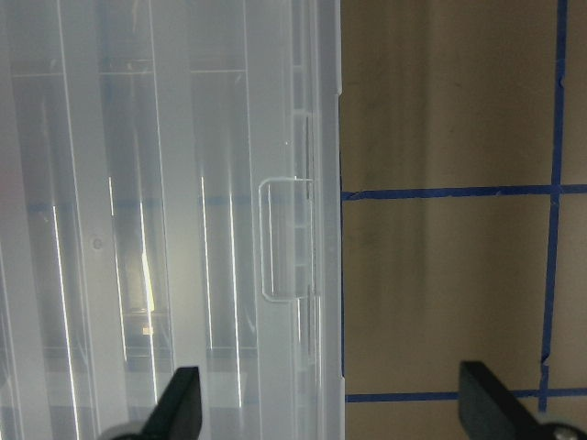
Please report the distance between the lens and pixel (x=563, y=331). Reply in plain English. -> From the lens, pixel (x=563, y=331) is about 48.2 cm away.
Checking: how far is pixel (x=563, y=331) from pixel (x=442, y=82)? Reply in plain English. -> A string stretched from pixel (x=563, y=331) to pixel (x=442, y=82) would measure 31.2 cm.
In this picture, how far from the camera is pixel (x=379, y=100)? Reply in plain English. -> In camera coordinates, pixel (x=379, y=100) has a depth of 45.0 cm.
What's the z-distance of pixel (x=493, y=225) from the camera? Reply in plain English. -> The camera sees pixel (x=493, y=225) at a depth of 46.6 cm.
Quick one: depth of pixel (x=427, y=427)? Reply in plain English. -> From where the picture was taken, pixel (x=427, y=427) is about 50.2 cm away.
